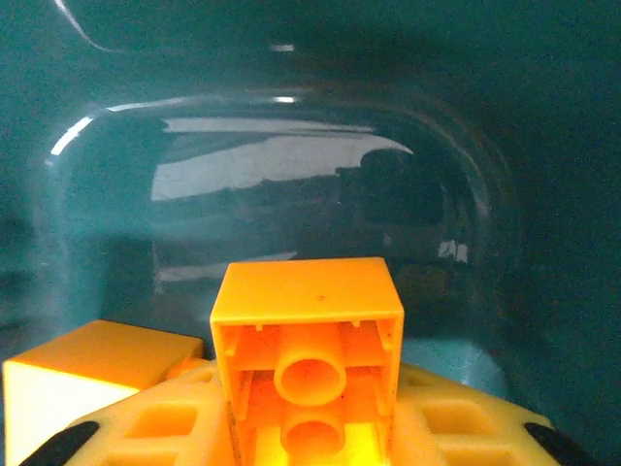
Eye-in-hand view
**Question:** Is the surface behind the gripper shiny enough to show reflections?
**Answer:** Yes, the surface shows bright reflections.

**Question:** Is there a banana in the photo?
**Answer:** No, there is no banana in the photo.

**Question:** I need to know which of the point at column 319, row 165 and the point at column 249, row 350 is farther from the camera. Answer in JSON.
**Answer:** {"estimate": "point at column 319, row 165"}

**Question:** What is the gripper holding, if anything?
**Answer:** The gripper is holding an orange toy brick with its hollow underside facing the camera.

